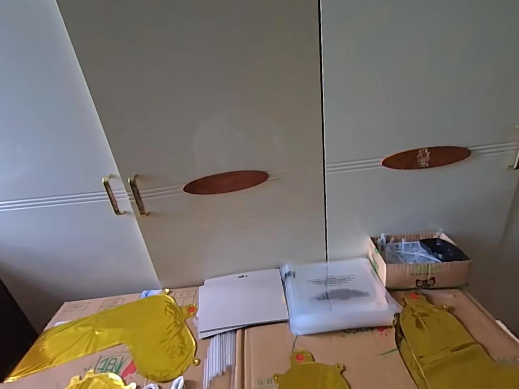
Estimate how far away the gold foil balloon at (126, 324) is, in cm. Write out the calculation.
Edges: (20, 360), (200, 360)
Actual size ≈ 41.4 cm
Size in the image = 200 - 20 = 180 px
Focal length ≈ 280 px
Depth = focal length × actual size / size in the image = 280 × 41.4 / 180 = 64.4 cm
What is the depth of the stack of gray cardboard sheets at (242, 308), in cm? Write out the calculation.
Edges: (197, 311), (284, 292)
Actual size ≈ 21.8 cm
Size in the image = √((284 - 197)² + (311 - 292)²) = 89 px
Depth = focal length × actual size / size in the image = 280 × 21.8 / 89 = 68.6 cm
